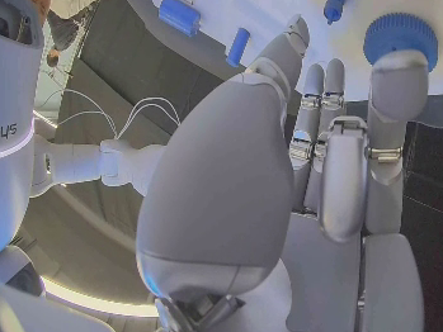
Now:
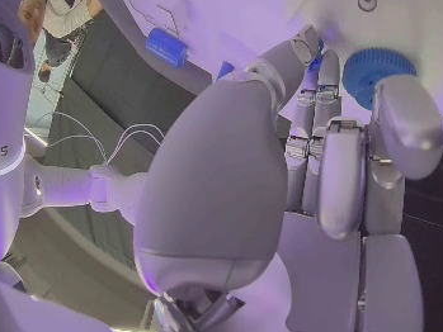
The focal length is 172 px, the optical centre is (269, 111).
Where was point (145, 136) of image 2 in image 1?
[155, 109]
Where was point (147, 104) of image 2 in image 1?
[157, 80]
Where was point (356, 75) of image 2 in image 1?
[378, 41]
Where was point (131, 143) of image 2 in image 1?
[141, 119]
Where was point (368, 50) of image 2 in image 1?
[393, 14]
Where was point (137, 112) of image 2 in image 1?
[147, 88]
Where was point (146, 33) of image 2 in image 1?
[157, 4]
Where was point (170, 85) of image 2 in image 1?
[180, 61]
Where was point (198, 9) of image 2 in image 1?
out of view
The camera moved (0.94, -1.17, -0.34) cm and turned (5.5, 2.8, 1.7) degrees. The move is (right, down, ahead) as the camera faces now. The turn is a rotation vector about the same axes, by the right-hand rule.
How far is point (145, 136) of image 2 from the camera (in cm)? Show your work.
Same point in image 1: (155, 109)
Lens distortion: too large to triangulate
Depth by eye ≈ 103.9 cm
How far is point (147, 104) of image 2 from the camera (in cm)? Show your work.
Same point in image 1: (157, 80)
Lens distortion: too large to triangulate
Depth by eye ≈ 110.8 cm
